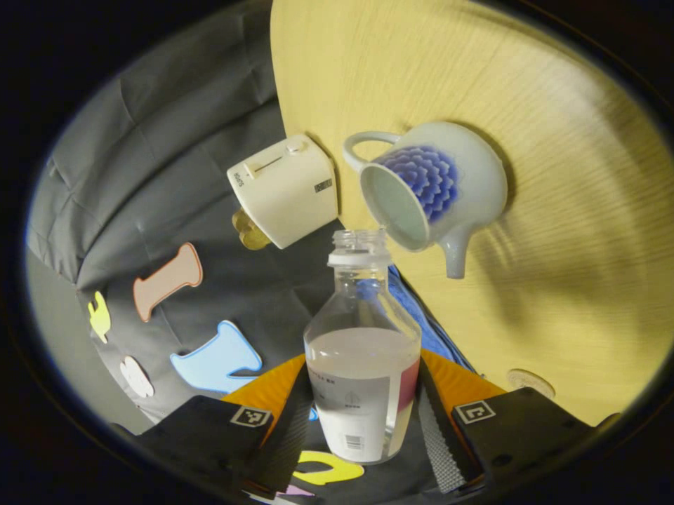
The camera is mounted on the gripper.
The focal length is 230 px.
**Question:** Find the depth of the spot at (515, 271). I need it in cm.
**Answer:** Somewhere near 13.7 cm.

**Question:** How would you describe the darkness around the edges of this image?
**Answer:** Heavy black vignetting

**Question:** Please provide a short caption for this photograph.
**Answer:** Gripper holding a bottle near a teapot

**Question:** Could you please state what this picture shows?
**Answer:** A wide-angle view shows a gripper holding a clear plastic bottle of liquid, with a pale teapot bearing a blue floral design on a wooden surface, a small white toaster, and colourful flat cut-out shapes on dark fabric.

